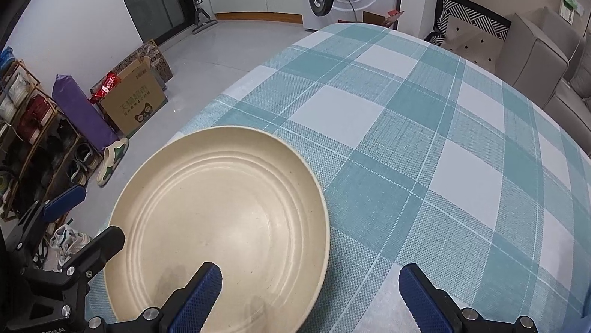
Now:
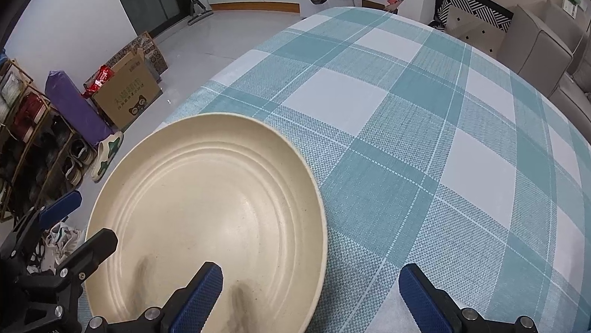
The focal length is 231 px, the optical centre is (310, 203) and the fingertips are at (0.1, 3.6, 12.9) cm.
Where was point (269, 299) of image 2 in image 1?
[279, 288]
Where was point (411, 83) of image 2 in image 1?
[405, 98]
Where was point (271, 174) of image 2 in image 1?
[281, 181]
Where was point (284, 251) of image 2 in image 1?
[291, 247]
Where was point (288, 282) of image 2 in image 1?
[295, 274]
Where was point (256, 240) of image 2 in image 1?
[266, 238]
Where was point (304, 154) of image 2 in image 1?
[310, 164]
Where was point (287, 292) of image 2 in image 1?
[295, 282]
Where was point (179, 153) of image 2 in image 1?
[195, 161]
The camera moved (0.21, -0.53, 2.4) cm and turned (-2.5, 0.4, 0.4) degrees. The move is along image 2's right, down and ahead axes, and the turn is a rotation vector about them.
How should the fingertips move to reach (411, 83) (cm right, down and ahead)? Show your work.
Match in image 1: (405, 98)
Lens distortion: too large to triangulate
Depth by eye ≈ 20.4 cm
Right of the camera ≈ 10.6 cm
Down from the camera ≈ -12.7 cm
Offset = (right, down, depth) - fingertips = (10.6, -12.7, 20.4) - (0.1, 3.6, 12.9) = (10.5, -16.3, 7.5) cm
Between the fingers? no
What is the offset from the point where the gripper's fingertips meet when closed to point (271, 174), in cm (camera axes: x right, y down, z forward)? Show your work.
Match in image 1: (281, 181)
Lens distortion: small
Without the rotation = (281, 181) rotated by (2.5, -0.4, -0.4) degrees = (279, 171)
Disparity in x = 279 - 271 = 8 px, too small to triangulate
Depth by eye ≈ 15.1 cm
Right of the camera = (x - centre x) × depth / focal length = (271 - 310) × 15.1 / 231 = -2.5 cm
Down from the camera = (y - centre y) × depth / focal length = (174 - 203) × 15.1 / 231 = -1.9 cm
Offset = (right, down, depth) - fingertips = (-2.5, -1.9, 15.1) - (0.1, 3.6, 12.9) = (-2.6, -5.5, 2.2) cm
Between the fingers? no
